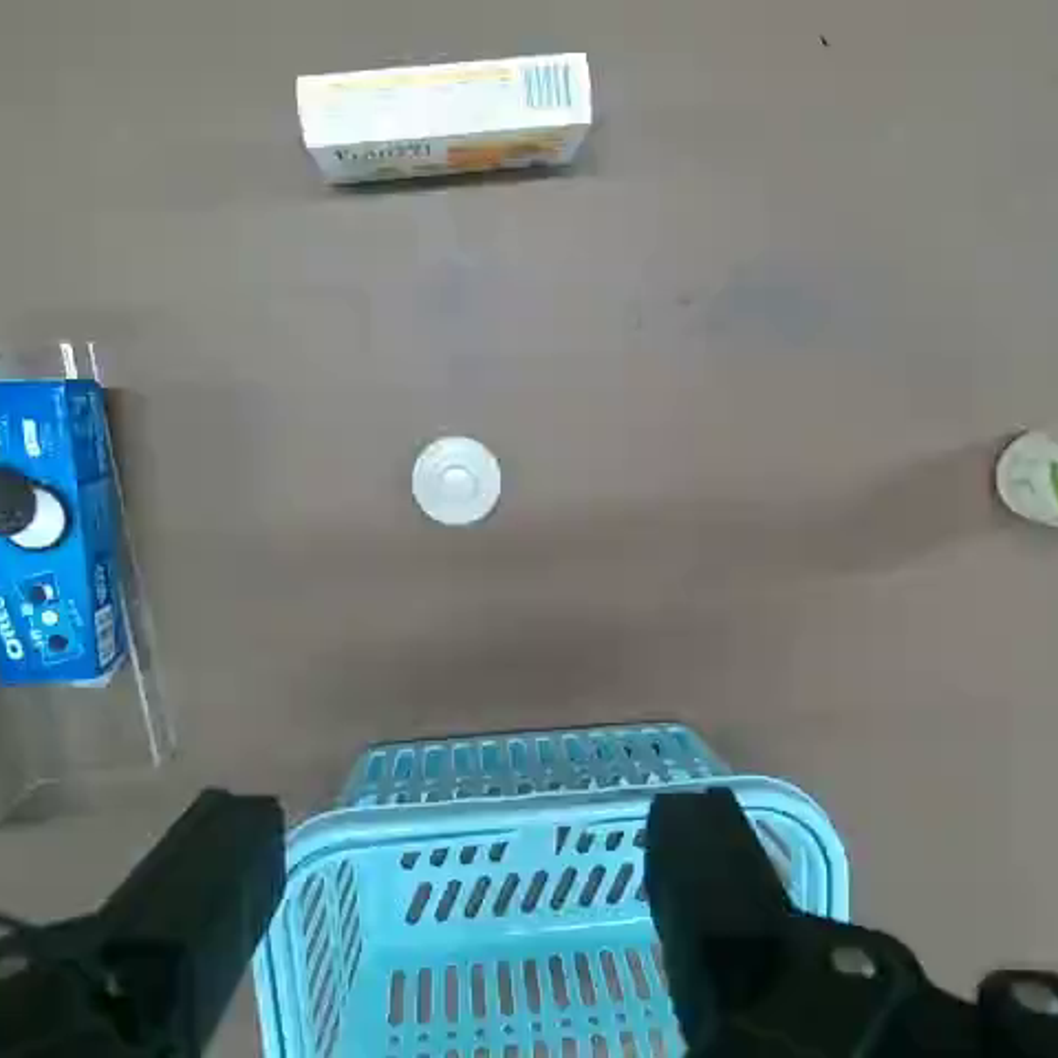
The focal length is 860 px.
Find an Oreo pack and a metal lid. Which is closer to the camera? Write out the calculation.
Oreo pack: pixel (34, 530), depth: about 48.3 cm
Metal lid: pixel (452, 479), depth: about 57.5 cm
Depths: 48.3 < 57.5
Closer to the camera: Oreo pack
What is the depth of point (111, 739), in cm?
59.5
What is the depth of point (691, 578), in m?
0.61
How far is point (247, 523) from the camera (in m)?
0.58
